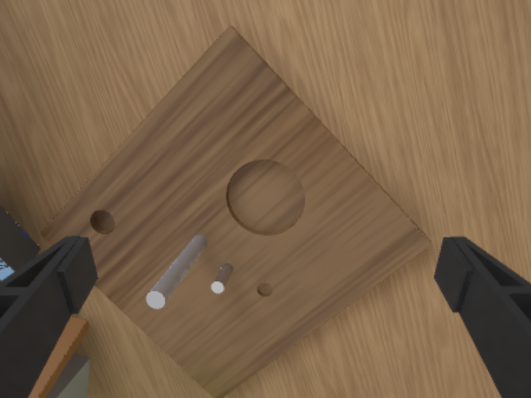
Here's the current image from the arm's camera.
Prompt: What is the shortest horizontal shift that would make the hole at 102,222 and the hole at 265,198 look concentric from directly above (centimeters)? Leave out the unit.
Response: 10.2

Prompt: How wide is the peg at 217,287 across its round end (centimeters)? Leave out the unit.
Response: 0.7

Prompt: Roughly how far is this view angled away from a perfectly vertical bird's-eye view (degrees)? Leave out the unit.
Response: 21

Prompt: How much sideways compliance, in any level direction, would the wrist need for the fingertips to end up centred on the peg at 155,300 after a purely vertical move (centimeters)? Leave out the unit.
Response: 7.1

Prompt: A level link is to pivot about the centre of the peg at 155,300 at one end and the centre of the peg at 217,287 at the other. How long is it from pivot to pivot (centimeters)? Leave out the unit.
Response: 2.3

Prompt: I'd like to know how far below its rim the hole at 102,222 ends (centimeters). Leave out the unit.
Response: 0.7

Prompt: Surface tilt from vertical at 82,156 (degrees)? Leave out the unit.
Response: 90

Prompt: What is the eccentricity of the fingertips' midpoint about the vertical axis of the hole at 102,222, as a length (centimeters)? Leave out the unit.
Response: 12.2

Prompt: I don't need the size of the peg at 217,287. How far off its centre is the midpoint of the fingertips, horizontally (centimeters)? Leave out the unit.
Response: 7.2

